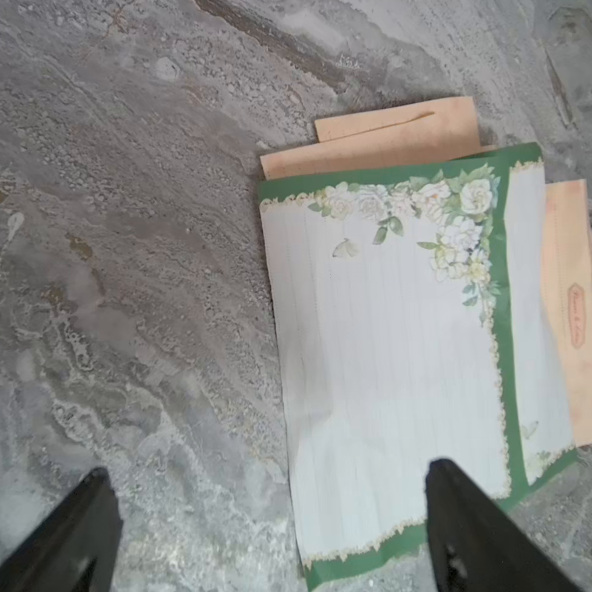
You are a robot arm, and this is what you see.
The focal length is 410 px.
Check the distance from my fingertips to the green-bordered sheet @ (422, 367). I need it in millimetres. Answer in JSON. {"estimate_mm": 120}
